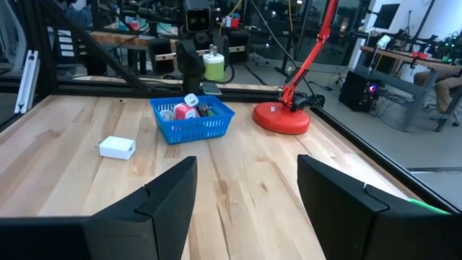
(1) Can I get the width of the white block?
Solution: approx. 3.8 cm
(2) Say the depth of the white block.
Solution: approx. 39.1 cm
